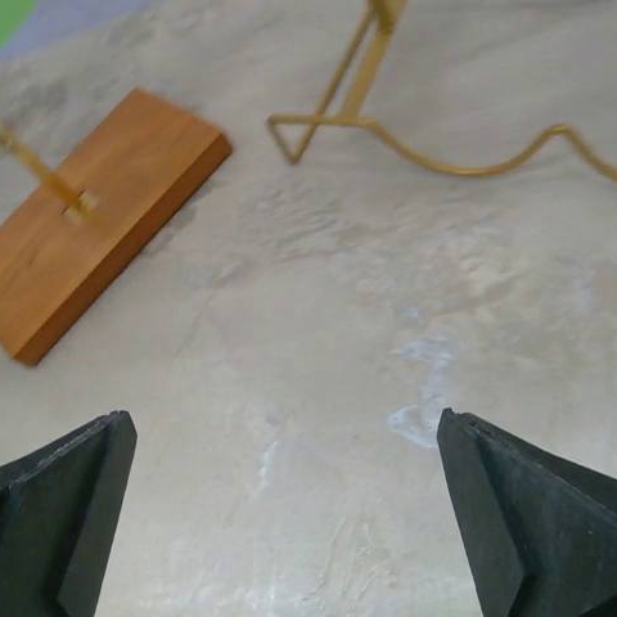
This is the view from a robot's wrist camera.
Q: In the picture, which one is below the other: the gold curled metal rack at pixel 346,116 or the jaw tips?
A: the jaw tips
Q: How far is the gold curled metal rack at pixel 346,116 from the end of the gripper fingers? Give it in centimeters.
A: 22.2 centimetres
